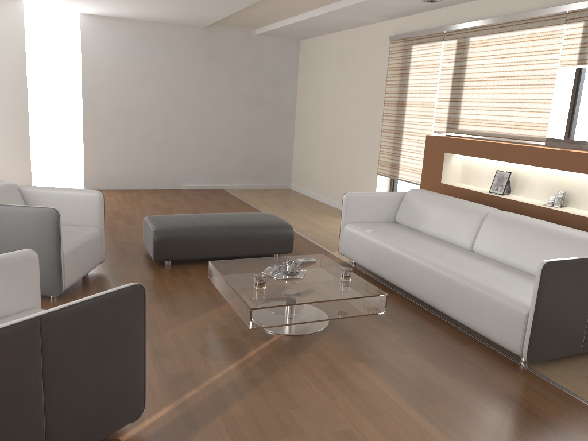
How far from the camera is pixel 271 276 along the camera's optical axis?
131 inches

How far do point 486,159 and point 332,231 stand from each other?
191 cm

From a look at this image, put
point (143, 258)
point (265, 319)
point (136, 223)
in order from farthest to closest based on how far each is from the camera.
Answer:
point (136, 223) → point (143, 258) → point (265, 319)

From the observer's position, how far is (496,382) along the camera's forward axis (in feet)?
9.08

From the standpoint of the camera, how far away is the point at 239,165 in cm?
857

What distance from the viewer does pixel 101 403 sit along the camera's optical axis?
6.48 ft

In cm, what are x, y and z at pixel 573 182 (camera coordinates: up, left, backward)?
(31, -229, -417)

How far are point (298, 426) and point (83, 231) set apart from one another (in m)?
2.41

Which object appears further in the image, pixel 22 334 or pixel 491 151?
pixel 491 151

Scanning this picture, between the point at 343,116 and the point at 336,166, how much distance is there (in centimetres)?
72

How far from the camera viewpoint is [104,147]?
7654 millimetres

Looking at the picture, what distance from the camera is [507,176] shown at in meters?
4.65

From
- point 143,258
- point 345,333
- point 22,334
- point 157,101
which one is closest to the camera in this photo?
point 22,334

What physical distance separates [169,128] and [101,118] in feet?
3.25

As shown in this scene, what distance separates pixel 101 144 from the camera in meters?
7.63

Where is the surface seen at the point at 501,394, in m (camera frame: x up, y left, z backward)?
(-0.91, -1.08, -2.65)

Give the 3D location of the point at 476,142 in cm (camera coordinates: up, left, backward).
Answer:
(73, -172, -480)

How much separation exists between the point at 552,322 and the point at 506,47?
2729 mm

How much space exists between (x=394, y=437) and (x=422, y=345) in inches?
39.7

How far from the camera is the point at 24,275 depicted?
237 cm

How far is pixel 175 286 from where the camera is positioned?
3.91 metres

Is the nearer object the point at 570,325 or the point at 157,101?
the point at 570,325

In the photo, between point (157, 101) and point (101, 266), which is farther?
point (157, 101)
